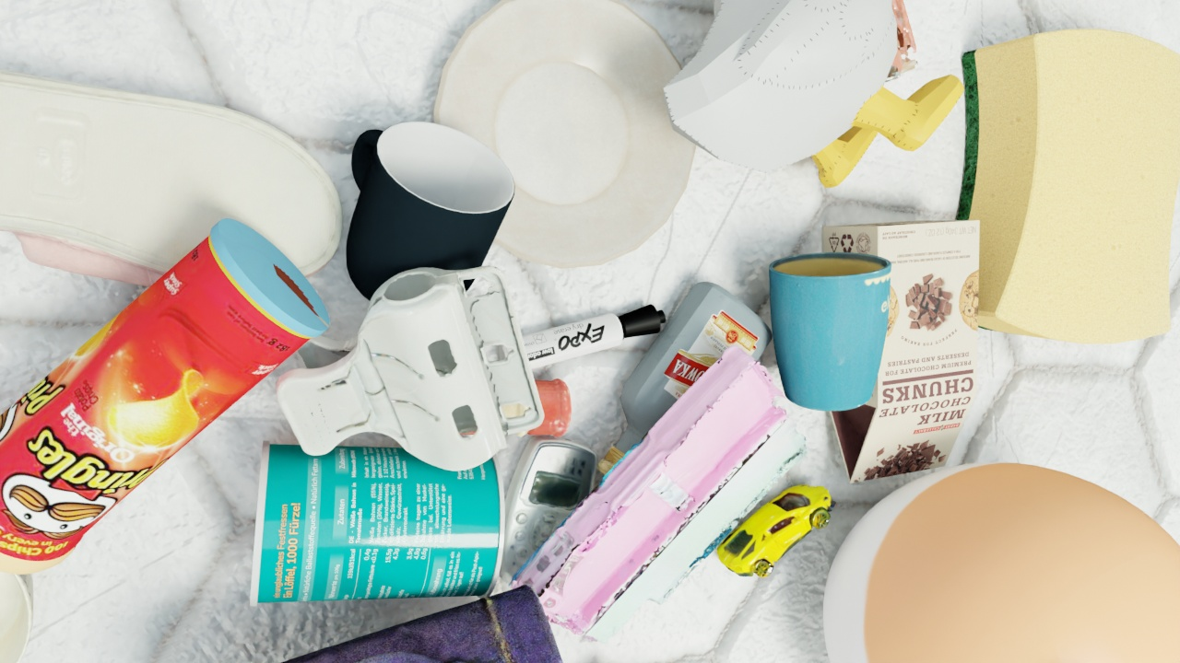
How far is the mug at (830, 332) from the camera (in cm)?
63.5
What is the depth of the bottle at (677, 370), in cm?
63.4
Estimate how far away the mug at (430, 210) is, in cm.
53.0
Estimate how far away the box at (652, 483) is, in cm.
62.4
